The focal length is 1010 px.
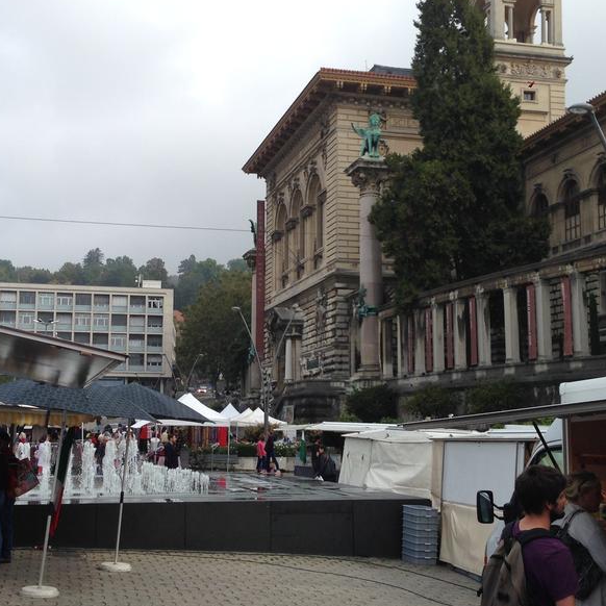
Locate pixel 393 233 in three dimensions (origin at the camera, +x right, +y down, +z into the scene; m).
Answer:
(4.56, -3.51, 51.10)

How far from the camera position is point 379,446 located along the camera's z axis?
74.1 ft

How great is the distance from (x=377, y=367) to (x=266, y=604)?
45.8m

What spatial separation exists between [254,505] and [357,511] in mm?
1769

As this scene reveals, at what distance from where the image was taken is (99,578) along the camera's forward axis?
1270 centimetres

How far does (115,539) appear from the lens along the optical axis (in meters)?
15.4

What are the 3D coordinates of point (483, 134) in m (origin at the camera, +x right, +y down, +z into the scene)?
(8.97, -8.36, 50.22)

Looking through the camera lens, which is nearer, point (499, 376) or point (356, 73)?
point (499, 376)

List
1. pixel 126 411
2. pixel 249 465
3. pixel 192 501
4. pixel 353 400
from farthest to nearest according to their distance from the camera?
pixel 353 400 → pixel 249 465 → pixel 192 501 → pixel 126 411

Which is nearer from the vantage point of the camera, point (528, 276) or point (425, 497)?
point (425, 497)

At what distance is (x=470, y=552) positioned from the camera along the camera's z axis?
15296mm

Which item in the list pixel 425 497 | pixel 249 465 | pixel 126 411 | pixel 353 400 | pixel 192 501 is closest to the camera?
pixel 126 411

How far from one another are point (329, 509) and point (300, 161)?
5528 centimetres

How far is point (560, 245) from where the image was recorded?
49711mm

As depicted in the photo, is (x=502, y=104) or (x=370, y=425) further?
(x=502, y=104)

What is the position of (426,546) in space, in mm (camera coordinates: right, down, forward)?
(1994, 3932, 16418)

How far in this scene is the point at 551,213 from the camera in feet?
166

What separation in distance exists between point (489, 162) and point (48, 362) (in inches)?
1626

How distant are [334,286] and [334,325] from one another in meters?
2.46

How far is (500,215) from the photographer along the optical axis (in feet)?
167

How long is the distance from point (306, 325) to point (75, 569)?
5508 cm

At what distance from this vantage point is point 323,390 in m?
60.8

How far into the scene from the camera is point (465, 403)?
45322 mm
